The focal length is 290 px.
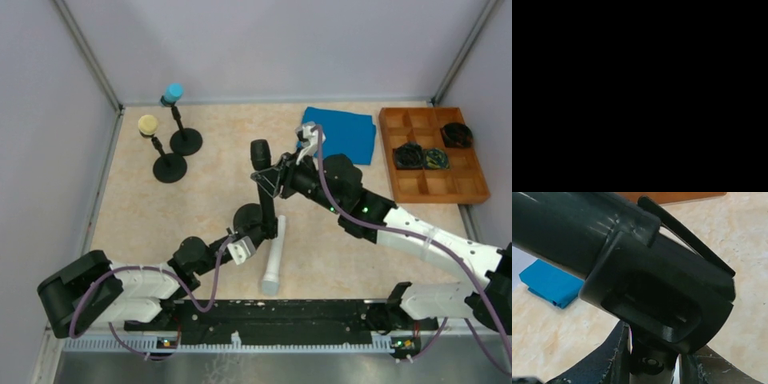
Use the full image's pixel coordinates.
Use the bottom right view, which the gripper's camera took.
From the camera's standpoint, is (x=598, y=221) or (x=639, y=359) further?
(x=639, y=359)

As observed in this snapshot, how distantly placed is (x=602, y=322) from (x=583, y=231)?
13.65 inches

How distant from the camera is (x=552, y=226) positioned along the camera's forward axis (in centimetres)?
8.7

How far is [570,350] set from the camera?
415 millimetres

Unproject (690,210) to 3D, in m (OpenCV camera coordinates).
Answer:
(0.094, -0.142, 0.524)

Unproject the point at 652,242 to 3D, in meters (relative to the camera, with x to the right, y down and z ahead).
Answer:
(0.004, -0.014, 0.089)

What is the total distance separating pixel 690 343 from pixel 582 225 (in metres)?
0.05

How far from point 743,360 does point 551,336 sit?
1.005 ft

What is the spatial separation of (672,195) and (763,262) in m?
0.28

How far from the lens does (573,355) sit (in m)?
0.41

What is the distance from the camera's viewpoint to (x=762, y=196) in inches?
17.65

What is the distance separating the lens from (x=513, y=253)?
27.21 inches

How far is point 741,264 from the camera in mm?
368

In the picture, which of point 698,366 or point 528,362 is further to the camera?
point 528,362

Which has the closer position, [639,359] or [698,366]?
[698,366]

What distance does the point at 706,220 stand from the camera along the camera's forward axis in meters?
0.48

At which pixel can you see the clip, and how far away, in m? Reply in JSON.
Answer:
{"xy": [663, 297], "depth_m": 0.094}

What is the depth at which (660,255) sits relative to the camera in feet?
0.28
